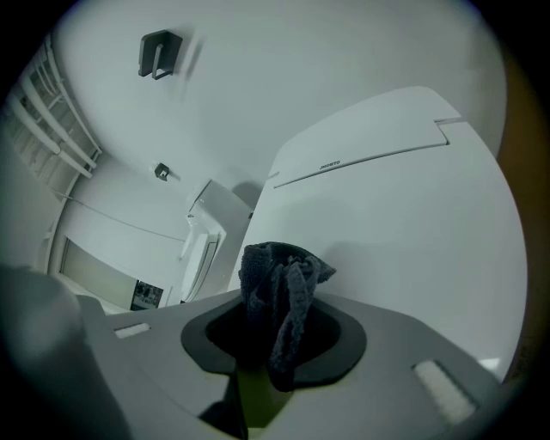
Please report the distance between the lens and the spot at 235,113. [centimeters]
41.2 cm.
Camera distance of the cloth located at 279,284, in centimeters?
7.8 cm.
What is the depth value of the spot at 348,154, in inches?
6.6 in.
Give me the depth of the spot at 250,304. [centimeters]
7.3 cm.
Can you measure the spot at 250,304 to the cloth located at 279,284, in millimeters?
23 mm.
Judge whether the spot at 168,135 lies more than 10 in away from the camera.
Yep.
